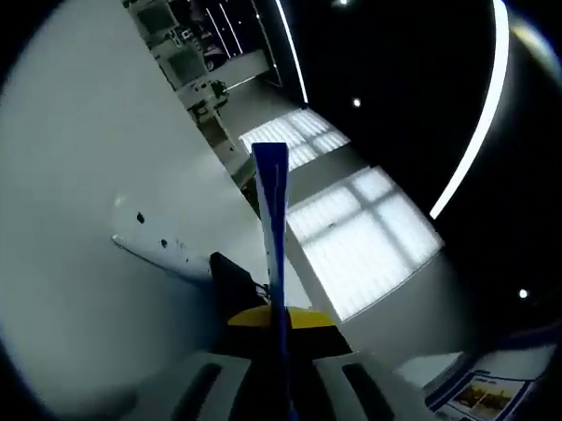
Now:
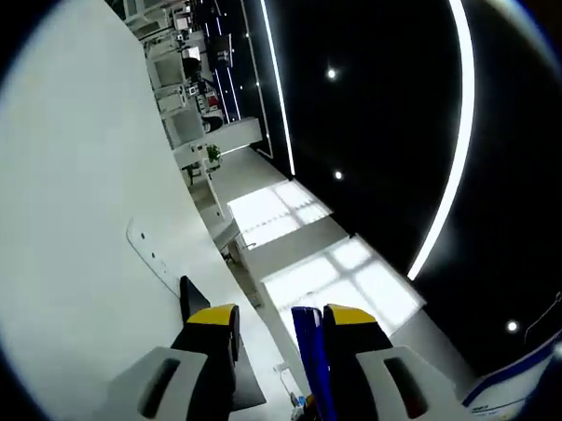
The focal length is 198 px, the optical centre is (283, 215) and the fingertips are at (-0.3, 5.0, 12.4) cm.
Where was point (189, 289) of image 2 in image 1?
[226, 268]
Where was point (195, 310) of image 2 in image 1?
[236, 305]
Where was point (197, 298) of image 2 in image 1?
[238, 280]
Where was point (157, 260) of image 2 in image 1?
[171, 246]
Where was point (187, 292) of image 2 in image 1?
[223, 273]
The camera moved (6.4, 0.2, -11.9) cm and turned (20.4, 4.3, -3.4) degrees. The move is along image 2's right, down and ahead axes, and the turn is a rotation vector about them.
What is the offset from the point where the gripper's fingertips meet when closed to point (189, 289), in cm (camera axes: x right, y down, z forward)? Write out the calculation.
In image 1: (226, 268)
Lens distortion: too large to triangulate
Estimated depth ≈ 30.3 cm
Right of the camera ≈ -16.6 cm
Down from the camera ≈ 13.0 cm
From the fingertips = (right, down, depth) - fingertips = (-16.6, 13.0, 30.3) - (-0.3, 5.0, 12.4) = (-16.3, 8.0, 17.9) cm
Between the fingers? no
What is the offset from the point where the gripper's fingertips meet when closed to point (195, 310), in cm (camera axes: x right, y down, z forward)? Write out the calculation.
In image 1: (236, 305)
Lens distortion: too large to triangulate
Estimated depth ≈ 27.8 cm
Right of the camera ≈ -14.8 cm
Down from the camera ≈ 15.9 cm
From the fingertips = (right, down, depth) - fingertips = (-14.8, 15.9, 27.8) - (-0.3, 5.0, 12.4) = (-14.5, 10.9, 15.4) cm
Between the fingers? no
